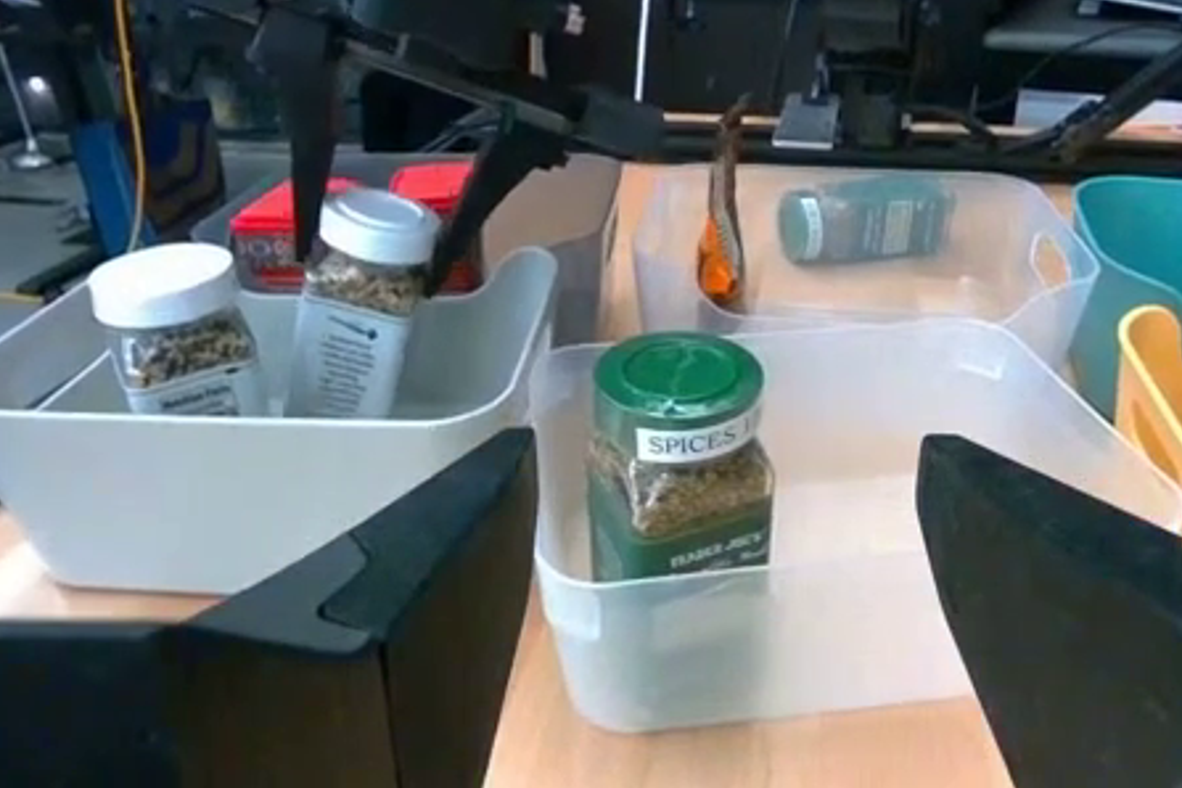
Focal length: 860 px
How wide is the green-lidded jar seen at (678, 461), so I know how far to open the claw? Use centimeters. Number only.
4.5

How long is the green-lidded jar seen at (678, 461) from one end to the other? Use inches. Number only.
2.5

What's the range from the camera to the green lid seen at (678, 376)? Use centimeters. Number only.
22.2

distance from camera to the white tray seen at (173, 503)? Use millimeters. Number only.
277

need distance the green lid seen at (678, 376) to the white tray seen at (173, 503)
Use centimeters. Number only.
17.6

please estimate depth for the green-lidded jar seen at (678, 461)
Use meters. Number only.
0.211

